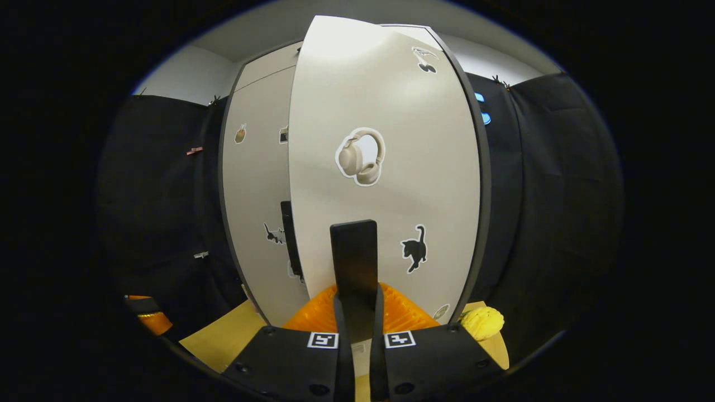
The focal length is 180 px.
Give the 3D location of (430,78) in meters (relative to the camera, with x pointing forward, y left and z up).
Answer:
(0.121, -0.071, 0.141)

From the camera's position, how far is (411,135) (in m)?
0.13

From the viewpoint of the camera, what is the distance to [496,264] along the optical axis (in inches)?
21.08

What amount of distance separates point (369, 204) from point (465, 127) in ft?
0.43

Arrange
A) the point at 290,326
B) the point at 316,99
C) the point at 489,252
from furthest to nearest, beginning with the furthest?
the point at 489,252 → the point at 316,99 → the point at 290,326

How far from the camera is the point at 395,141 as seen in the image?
12.4cm

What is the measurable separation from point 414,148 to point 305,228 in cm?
10.4

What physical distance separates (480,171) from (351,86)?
0.15 meters

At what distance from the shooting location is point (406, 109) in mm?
122

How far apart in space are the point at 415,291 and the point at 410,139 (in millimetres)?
156

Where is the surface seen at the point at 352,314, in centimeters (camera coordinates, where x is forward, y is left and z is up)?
(11.4, 0.5, -9.5)

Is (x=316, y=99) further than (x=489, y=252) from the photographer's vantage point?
No

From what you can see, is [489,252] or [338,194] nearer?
[338,194]

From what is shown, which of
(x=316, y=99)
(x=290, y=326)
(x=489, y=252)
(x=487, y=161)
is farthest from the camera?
(x=489, y=252)

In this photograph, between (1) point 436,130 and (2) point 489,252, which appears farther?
(2) point 489,252

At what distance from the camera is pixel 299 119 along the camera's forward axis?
0.10 metres

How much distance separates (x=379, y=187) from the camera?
0.12 m

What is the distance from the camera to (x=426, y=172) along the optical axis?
13.2cm

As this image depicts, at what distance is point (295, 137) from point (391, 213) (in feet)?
0.29

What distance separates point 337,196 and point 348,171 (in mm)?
21

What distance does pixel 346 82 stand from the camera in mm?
106

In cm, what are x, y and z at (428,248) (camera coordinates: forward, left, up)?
(14.4, -6.1, -4.2)

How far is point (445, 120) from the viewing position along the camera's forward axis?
0.425 ft
